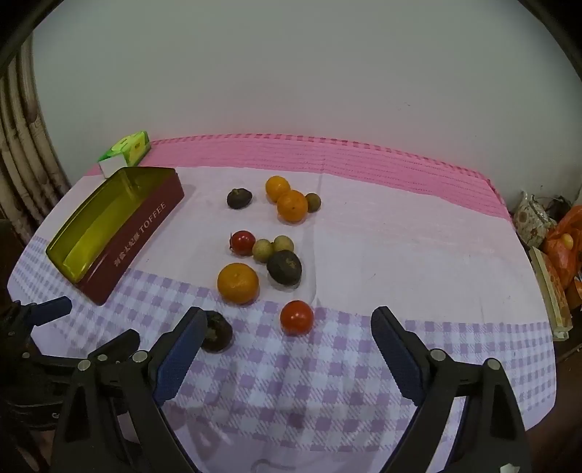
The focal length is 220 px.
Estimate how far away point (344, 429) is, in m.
0.140
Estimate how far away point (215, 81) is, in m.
0.394
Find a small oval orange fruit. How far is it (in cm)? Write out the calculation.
Location: (237, 283)
Opposite edges: (216, 283), (258, 283)
Span in the image = 258 - 216 = 42 px
True span ≈ 4.1 cm
Depth = focal length · true span / span in the image = 220 · 4.1 / 42 = 21.5 cm
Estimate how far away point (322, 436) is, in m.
0.137
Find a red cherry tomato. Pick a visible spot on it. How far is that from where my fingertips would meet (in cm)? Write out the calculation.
Where the fingertips would meet: at (291, 309), depth ≈ 12.9 cm
Red cherry tomato: at (295, 314), depth ≈ 19.0 cm
Forward = object depth - fingertip depth = 19.0 - 12.9 = 6.1 cm
Right of the fingertips ≈ 0.4 cm
Down from the fingertips ≈ 2.2 cm
Total distance = √(forward² + right² + down²) = √(6.1² + 0.4² + 2.2²) = 6.5 cm
